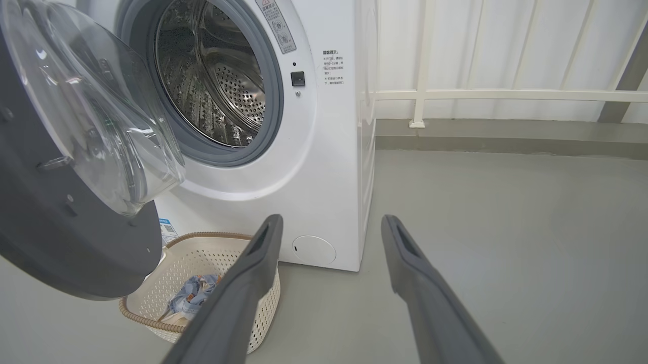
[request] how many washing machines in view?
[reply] There is one washing machine.
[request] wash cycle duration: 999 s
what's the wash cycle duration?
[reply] The wash cycle duration is 999 s.
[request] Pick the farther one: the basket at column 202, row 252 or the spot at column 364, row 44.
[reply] The basket at column 202, row 252
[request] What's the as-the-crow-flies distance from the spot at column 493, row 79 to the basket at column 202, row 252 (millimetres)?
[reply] 1217 millimeters
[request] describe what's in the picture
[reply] A white front-loading washing machine stands with its door open on a grey floor, with a basket holding some blue clothes below the door, a white railing behind, and two dark gripper fingers in front.
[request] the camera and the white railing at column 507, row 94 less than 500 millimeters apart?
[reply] Nope
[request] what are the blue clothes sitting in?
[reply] The blue clothes are in the basket on the floor.
